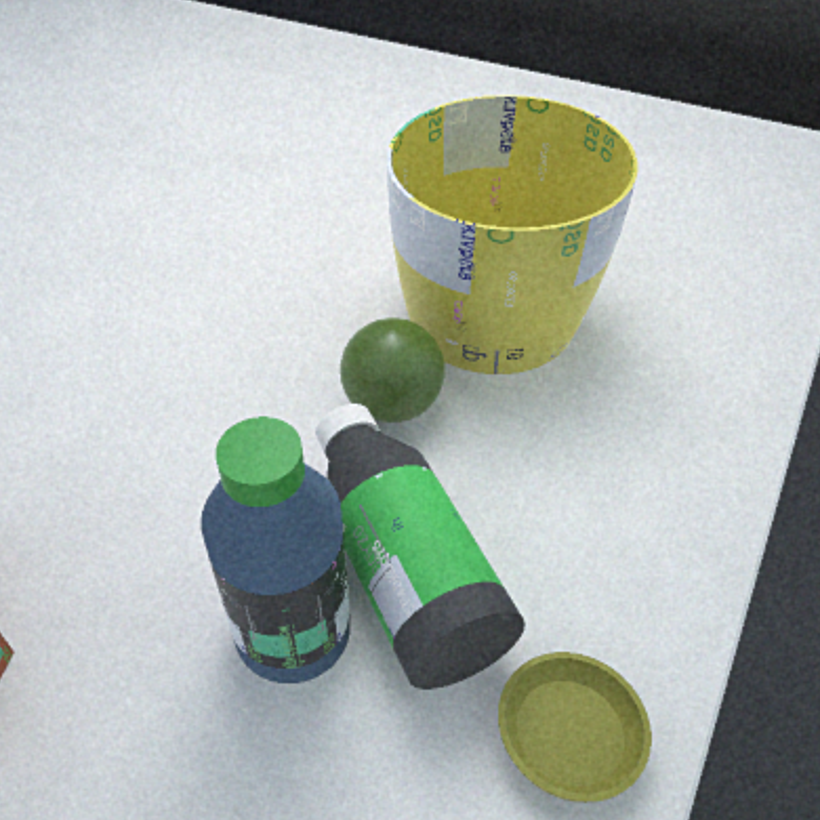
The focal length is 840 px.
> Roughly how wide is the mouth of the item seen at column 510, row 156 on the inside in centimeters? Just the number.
12.4
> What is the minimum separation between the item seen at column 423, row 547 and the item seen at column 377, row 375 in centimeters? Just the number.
0.5
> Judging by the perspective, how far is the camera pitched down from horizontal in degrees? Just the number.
48
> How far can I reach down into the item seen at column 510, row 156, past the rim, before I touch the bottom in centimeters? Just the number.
10.8
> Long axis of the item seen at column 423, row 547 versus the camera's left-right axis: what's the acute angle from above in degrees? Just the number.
65
